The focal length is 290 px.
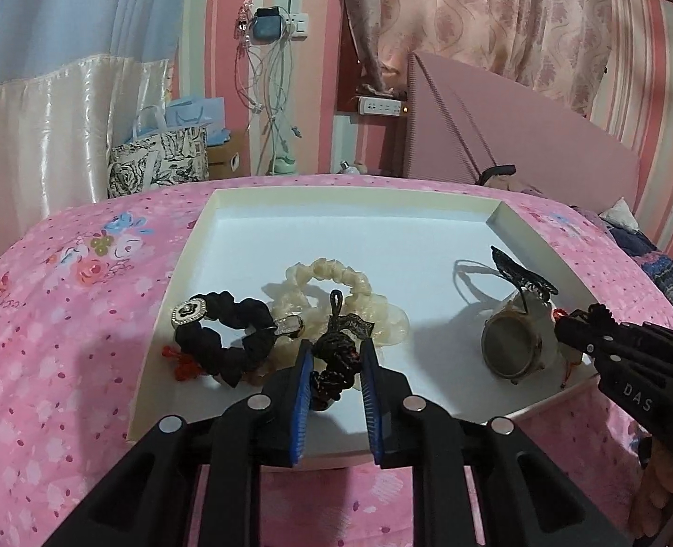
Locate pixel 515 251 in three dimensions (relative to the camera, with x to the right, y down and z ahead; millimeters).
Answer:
(197, -25, 277)

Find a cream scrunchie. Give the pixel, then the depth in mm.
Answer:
(336, 278), 174 mm

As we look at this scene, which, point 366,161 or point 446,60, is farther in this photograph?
point 366,161

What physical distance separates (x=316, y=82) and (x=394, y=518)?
103.1cm

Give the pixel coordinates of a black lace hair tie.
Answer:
(336, 349)

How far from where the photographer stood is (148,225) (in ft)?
0.834

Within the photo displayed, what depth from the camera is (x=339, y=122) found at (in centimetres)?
91.0

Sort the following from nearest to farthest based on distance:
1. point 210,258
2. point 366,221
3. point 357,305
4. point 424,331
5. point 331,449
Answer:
point 331,449 → point 357,305 → point 424,331 → point 210,258 → point 366,221

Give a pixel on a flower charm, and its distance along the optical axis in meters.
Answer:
(189,312), 0.149 meters

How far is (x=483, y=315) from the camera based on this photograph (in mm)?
202

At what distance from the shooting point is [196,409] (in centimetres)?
12.8

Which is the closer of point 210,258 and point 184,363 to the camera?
point 184,363

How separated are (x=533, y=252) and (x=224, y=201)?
1.055 ft

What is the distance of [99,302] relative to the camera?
0.562 feet

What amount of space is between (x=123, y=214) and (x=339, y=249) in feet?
0.771

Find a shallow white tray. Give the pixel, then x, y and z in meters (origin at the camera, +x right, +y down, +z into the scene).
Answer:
[336, 203], at (0.000, -0.070, 0.287)

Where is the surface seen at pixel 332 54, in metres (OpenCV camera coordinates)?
(-0.011, -0.713, 0.750)

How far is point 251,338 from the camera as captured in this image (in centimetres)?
14.4

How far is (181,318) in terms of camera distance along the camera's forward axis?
0.145m

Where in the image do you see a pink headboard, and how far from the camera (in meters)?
(500,128), 0.880 meters

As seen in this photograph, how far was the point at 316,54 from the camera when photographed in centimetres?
74.3

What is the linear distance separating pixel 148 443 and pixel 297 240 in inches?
8.53
